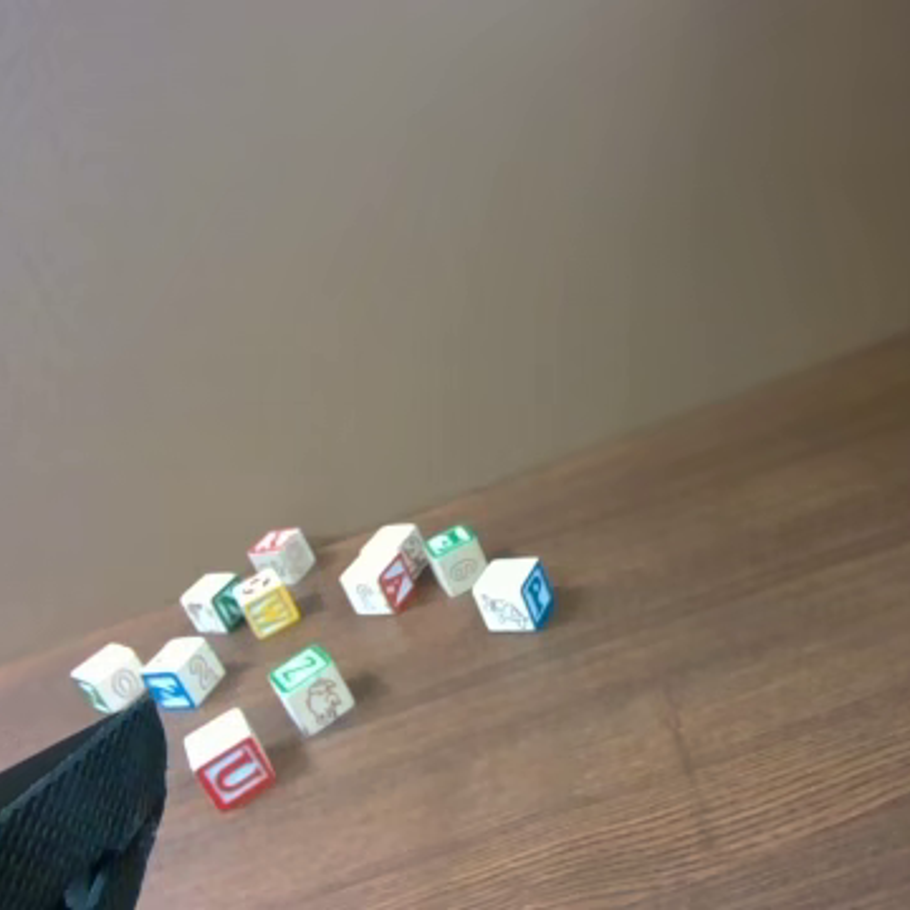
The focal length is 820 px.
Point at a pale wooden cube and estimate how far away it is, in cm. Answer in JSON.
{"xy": [307, 681], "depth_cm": 42.9}
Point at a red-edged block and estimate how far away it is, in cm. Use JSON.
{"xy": [228, 762], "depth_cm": 39.6}
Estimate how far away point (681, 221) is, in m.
0.601
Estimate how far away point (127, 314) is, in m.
0.562
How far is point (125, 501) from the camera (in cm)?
61.0
